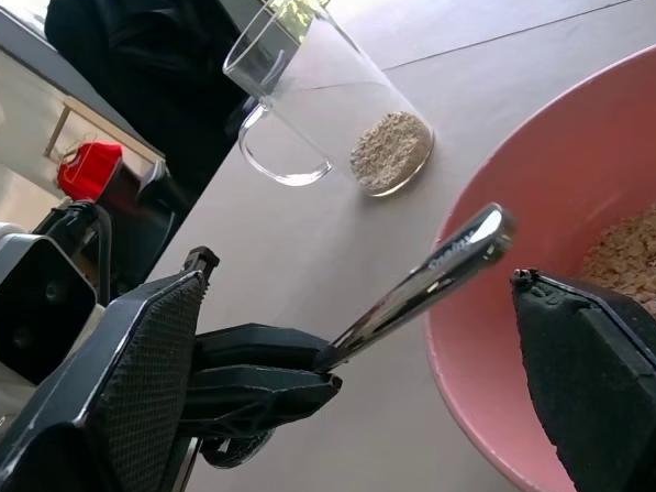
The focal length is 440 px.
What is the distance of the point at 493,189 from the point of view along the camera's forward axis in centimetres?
15.9

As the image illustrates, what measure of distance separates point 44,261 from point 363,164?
0.649 ft

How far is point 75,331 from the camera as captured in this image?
13.5cm

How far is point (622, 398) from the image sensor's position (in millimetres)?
63

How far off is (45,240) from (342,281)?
182 mm

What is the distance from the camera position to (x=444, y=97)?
30.8 centimetres

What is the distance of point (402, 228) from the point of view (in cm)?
27.0

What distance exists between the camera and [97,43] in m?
0.795

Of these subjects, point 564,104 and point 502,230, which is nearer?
point 502,230

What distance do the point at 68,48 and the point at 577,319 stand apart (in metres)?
0.983

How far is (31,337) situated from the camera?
12.3cm

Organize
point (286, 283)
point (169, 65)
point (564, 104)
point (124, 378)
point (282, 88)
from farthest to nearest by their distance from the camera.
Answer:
point (169, 65) → point (286, 283) → point (282, 88) → point (564, 104) → point (124, 378)

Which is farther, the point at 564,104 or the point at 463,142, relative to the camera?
the point at 463,142

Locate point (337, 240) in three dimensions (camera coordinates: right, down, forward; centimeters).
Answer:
(0.7, -0.4, 31.1)

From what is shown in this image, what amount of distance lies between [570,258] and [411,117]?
151 millimetres

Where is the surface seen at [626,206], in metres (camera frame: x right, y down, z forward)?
(0.105, -0.014, 0.156)

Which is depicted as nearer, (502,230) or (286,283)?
(502,230)

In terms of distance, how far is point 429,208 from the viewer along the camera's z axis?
26.2 centimetres

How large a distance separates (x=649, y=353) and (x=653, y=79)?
0.112m

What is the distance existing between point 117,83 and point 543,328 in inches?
35.93

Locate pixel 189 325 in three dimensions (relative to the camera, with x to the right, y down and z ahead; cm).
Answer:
(-2.8, 1.6, 8.8)

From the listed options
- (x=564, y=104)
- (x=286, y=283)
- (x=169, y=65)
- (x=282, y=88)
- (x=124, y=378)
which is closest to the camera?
(x=124, y=378)

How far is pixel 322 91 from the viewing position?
25.1 centimetres
